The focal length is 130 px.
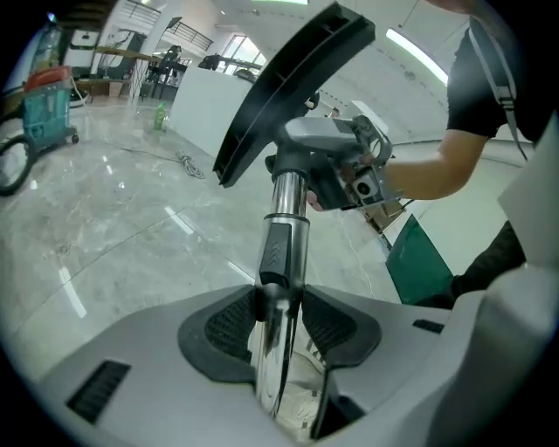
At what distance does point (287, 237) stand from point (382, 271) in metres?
1.51

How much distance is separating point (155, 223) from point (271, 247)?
0.46 meters

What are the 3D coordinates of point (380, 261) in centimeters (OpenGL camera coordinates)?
(116.8, -45.3, -127.2)

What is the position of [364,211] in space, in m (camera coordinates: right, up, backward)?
(1.987, 0.243, -2.749)

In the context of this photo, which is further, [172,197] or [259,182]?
[259,182]

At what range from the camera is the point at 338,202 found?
0.18 meters

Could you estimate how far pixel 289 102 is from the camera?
10.7 centimetres

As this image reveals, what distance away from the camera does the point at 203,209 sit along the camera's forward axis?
19.52 inches

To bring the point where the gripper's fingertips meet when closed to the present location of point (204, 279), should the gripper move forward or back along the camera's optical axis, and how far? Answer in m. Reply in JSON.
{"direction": "forward", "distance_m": 0.219}

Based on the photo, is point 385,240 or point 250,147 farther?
point 385,240

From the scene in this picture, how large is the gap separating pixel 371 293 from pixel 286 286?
98.4 cm

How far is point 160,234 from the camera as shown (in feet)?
1.08

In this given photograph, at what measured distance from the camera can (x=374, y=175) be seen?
0.445ft

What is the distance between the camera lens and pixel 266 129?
0.13 metres

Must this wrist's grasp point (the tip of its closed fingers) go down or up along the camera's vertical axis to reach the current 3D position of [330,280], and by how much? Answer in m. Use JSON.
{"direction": "down", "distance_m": 0.239}

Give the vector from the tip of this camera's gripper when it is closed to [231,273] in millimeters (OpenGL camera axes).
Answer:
(-155, -109, -278)

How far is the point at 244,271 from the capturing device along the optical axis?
41.6 centimetres

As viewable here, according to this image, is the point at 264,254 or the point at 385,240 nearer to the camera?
the point at 264,254

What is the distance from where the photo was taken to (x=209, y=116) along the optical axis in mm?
709

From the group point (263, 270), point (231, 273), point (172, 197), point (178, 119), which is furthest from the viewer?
point (178, 119)

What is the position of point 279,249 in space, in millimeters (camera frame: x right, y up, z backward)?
(0, -19, -91)

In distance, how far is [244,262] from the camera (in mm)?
441

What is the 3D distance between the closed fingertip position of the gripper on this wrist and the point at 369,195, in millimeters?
145

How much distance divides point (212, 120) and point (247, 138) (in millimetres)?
931

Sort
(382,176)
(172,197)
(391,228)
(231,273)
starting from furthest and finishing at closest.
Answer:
(391,228), (172,197), (231,273), (382,176)

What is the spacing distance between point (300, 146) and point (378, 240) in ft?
8.53

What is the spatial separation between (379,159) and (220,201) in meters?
0.60
